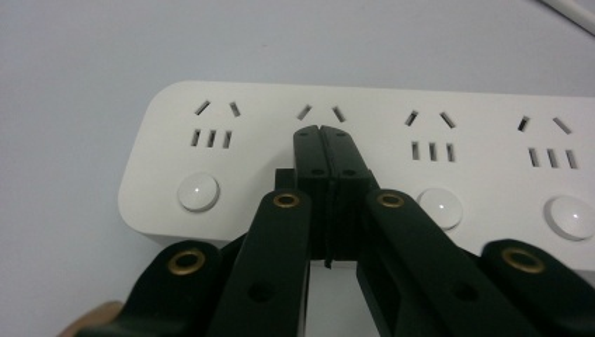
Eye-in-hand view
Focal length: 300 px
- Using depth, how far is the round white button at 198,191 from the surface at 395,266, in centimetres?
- They're about 7.3 centimetres apart.
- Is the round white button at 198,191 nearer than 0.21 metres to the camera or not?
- Yes
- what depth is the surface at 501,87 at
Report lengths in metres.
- About 0.161 metres.
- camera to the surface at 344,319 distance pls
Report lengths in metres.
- Roughly 0.117 metres from the viewpoint.
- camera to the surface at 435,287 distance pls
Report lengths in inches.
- 2.1 inches.
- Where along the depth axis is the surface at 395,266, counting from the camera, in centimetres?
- Looks like 6.2 centimetres.
